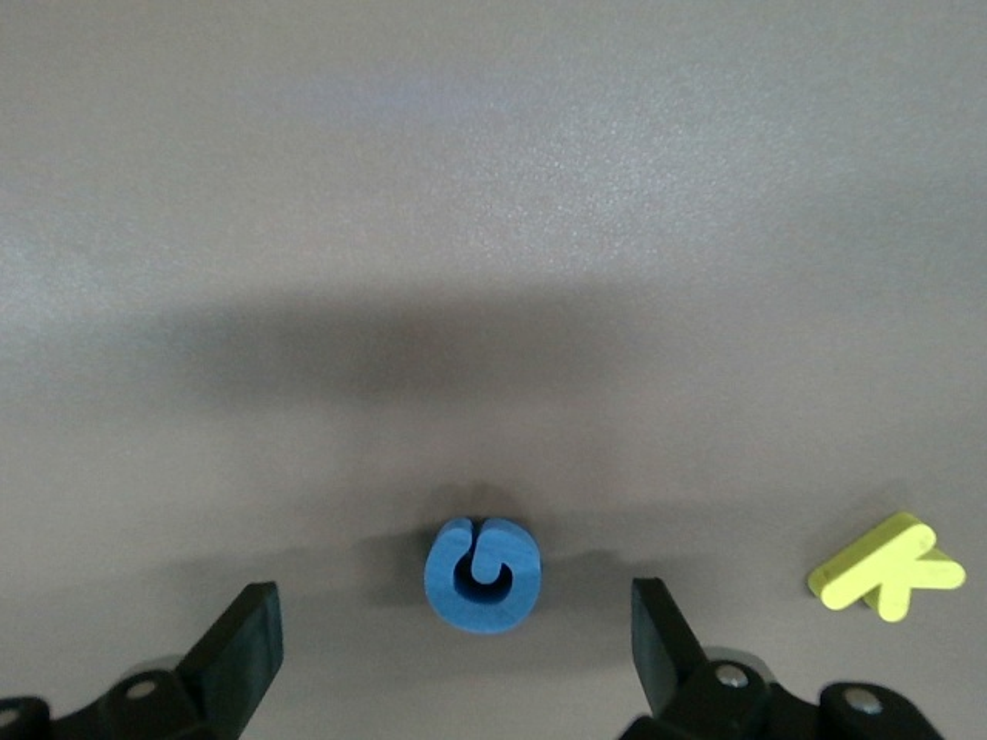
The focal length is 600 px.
Suppose a light puff of air blows the round blue letter near column 480, row 577 slightly toward the camera's right. Do the round blue letter near column 480, row 577 and the yellow letter near column 892, row 566 end up closer together or further apart? closer together
Suppose a light puff of air blows the round blue letter near column 480, row 577 slightly toward the camera's left. Do the round blue letter near column 480, row 577 and the yellow letter near column 892, row 566 end up closer together or further apart? further apart
